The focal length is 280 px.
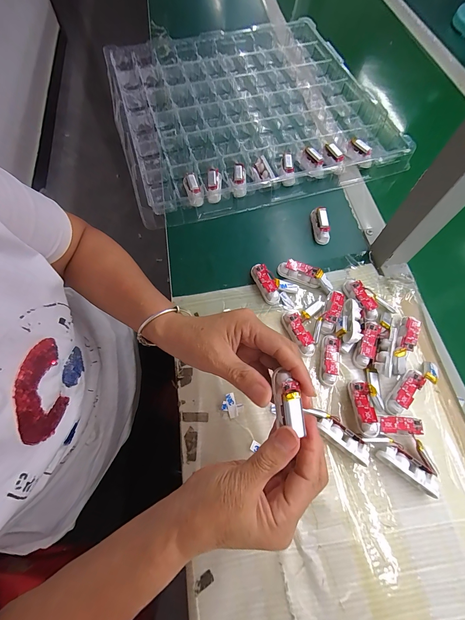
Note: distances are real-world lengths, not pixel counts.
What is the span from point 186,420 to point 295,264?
24.4cm

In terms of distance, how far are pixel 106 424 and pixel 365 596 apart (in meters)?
0.329

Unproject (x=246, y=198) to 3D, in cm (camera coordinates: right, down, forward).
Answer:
(2.3, -18.2, 45.0)

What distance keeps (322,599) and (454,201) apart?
41.2cm

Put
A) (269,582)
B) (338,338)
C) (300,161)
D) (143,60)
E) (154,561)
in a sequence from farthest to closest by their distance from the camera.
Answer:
(143,60) → (300,161) → (338,338) → (269,582) → (154,561)

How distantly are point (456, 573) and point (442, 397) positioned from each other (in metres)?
0.163

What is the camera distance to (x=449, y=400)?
32.5 cm

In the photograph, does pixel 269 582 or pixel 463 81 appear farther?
pixel 463 81

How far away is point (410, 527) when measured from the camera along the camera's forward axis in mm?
276

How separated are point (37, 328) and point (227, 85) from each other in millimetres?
588

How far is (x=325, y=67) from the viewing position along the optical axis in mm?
594

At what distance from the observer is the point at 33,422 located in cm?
23.7

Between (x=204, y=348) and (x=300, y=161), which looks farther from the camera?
(x=300, y=161)

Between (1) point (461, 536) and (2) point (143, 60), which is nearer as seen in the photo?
(1) point (461, 536)

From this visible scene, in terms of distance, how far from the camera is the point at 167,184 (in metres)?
0.460

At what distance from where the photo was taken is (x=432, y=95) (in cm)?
81.3

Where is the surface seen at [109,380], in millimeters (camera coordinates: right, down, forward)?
(-174, 99, 388)

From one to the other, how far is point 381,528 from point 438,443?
111 millimetres

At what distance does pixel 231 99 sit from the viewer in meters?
0.543

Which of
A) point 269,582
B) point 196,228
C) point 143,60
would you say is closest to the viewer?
point 269,582

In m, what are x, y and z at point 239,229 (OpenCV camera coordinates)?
(0.011, -0.127, 0.435)

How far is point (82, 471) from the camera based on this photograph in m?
0.347

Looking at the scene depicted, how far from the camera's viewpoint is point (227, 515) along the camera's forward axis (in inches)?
7.70
